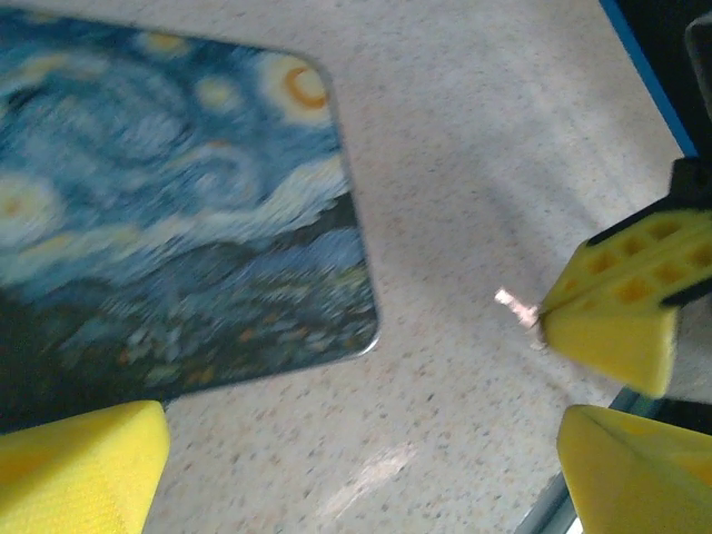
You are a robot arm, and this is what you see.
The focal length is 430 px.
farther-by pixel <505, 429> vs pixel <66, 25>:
14 centimeters
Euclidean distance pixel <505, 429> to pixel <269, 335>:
20 centimeters
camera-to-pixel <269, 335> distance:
15 centimeters
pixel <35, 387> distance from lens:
11 centimeters
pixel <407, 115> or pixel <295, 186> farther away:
Pixel <407, 115>
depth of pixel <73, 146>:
13 centimeters
